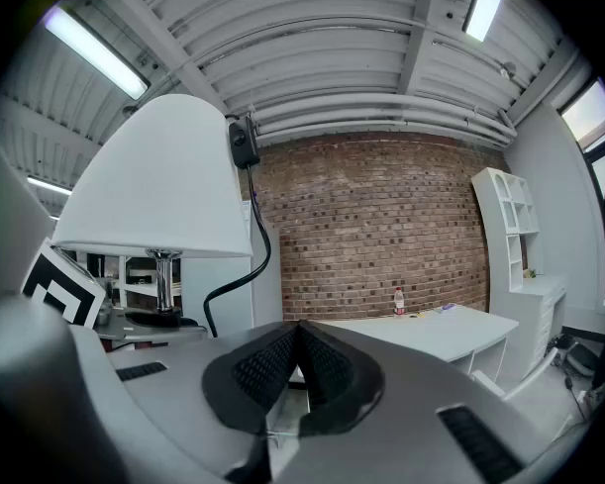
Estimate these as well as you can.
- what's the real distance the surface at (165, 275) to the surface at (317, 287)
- ~1.15 meters.
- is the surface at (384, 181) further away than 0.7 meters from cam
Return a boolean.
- True
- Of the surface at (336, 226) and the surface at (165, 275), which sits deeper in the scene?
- The surface at (336, 226).
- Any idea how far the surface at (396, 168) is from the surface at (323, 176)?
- ~0.72 meters.
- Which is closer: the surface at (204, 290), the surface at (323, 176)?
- The surface at (204, 290).
